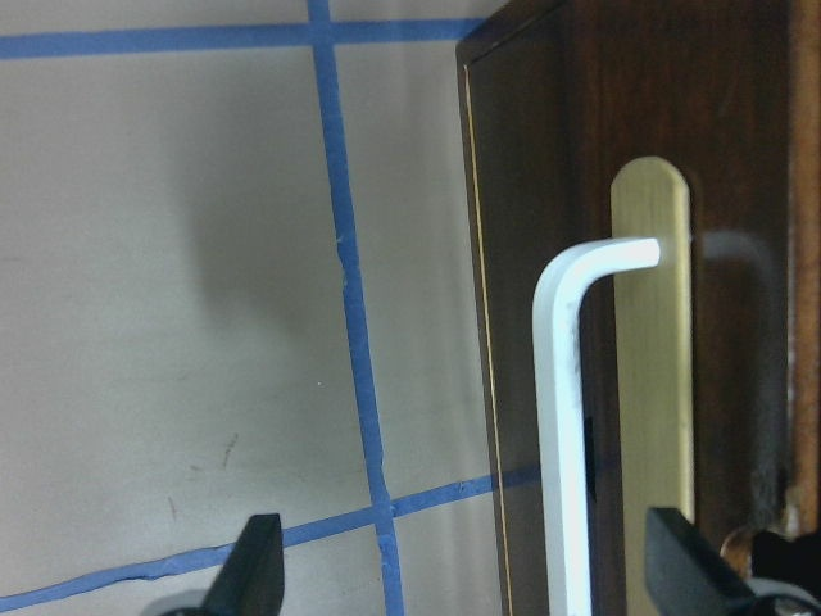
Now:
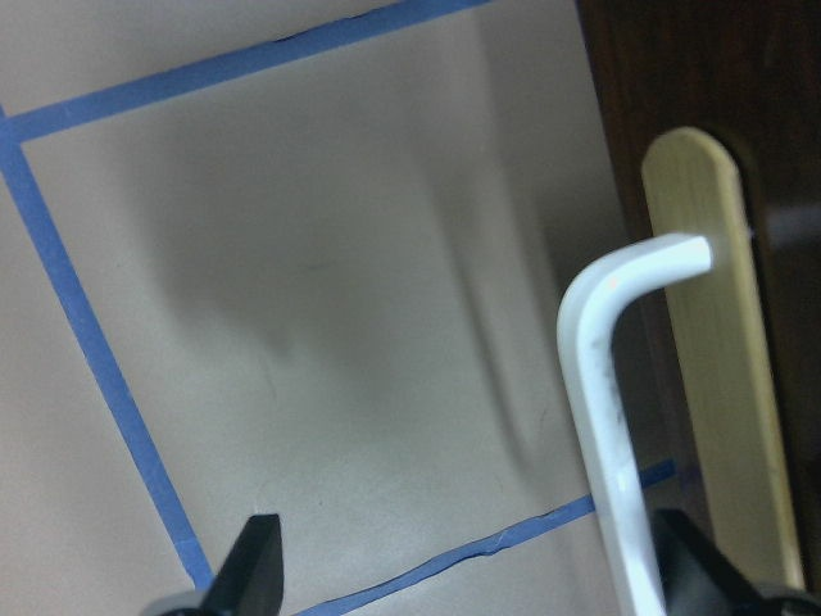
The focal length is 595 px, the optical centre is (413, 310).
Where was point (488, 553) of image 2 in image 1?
[149, 578]
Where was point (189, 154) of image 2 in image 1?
out of view
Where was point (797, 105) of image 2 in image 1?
moved
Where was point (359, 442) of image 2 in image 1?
[25, 442]
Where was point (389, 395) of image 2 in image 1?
[66, 401]
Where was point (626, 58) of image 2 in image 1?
moved
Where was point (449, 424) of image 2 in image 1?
[128, 440]
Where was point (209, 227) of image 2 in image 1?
out of view
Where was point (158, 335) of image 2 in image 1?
out of view
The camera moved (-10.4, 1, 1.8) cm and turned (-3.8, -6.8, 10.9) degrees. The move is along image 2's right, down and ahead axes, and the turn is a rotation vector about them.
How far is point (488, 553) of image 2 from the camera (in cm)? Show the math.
Match in image 1: (149, 578)
Lens distortion: small
Corrected for the turn = (149, 578) rotated by (3.8, 6.8, -10.9) degrees = (283, 558)
Disparity in x = 283 − 488 = -205 px
Pixels from centre = 283 − 413 = -130 px
Depth = (focal length × move right − pixels from centre × move ahead) / disparity = (595 × (-10.4) − (-130) × 1.8) / (-205) = (-6188 − (-234)) / (-205) = -5954 / (-205) = 29.0 cm
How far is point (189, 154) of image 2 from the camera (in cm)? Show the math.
Match in image 1: out of view, so can't triangulate
Depth by eye ≈ 23.6 cm
